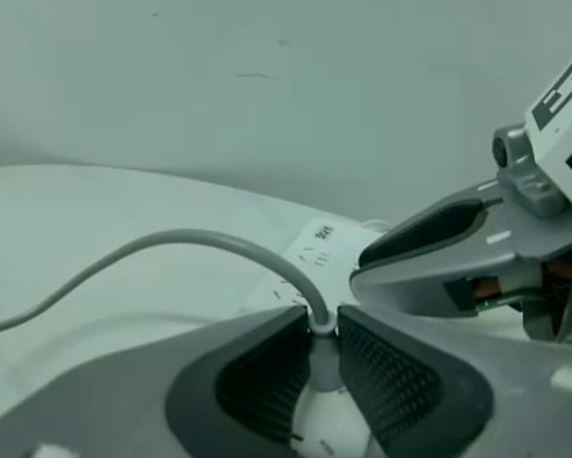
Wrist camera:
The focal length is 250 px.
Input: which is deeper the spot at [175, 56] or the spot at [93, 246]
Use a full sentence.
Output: Of the spot at [175, 56] and the spot at [93, 246], the one with the larger depth is the spot at [175, 56].
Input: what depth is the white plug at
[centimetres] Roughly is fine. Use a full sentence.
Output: The white plug lies at roughly 11 cm from the camera.
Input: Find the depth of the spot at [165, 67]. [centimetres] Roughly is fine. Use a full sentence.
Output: The spot at [165, 67] has a depth from the camera of 30 cm.
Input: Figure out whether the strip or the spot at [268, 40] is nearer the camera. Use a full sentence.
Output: Comparing how far the spot at [268, 40] and the strip are from the camera, the nearer is the strip.
